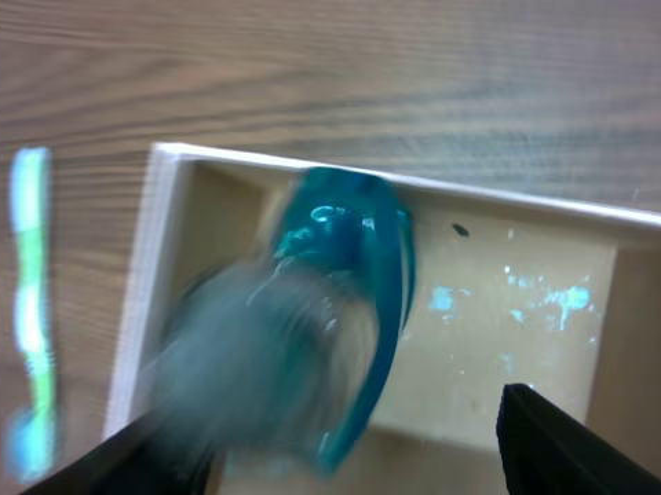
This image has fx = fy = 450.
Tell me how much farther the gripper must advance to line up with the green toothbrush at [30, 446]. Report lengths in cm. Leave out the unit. 11.6
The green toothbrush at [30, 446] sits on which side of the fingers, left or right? left
